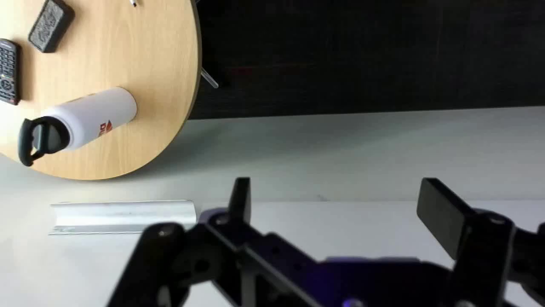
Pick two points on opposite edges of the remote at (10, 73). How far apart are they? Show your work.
Real size ≈ 15.4 cm
Edges: (10, 41), (10, 103)
Size in the image = 103 - 41 = 62 px
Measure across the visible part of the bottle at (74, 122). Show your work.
Real size ≈ 8.9 cm
Edges: (66, 102), (83, 145)
Size in the image = sqrt((83 - 66)^2 + (145 - 102)^2) = 46 px
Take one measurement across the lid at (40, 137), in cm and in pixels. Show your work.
Real size ≈ 6.3 cm
Edges: (31, 120), (48, 153)
Size in the image = sqrt((48 - 31)^2 + (153 - 120)^2) = 37 px
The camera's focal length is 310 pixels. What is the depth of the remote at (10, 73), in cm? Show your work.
Distance = focal length * real size / size in the image = 310 * 15.4 / 62 = 77.0 cm
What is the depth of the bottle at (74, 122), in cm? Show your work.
Distance = focal length * real size / size in the image = 310 * 8.9 / 46 = 60.0 cm
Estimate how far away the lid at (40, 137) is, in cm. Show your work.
Distance = focal length * real size / size in the image = 310 * 6.3 / 37 = 52.8 cm
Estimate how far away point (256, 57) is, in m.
1.447
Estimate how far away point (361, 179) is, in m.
0.841
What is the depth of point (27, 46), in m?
0.750
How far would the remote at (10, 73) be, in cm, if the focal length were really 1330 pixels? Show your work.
Distance = focal length * real size / size in the image = 1330 * 15.4 / 62 = 330.4 cm
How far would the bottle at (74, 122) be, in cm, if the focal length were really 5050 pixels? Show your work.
Distance = focal length * real size / size in the image = 5050 * 8.9 / 46 = 977.1 cm
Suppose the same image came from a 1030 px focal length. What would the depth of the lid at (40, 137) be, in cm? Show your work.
Distance = focal length * real size / size in the image = 1030 * 6.3 / 37 = 175.4 cm
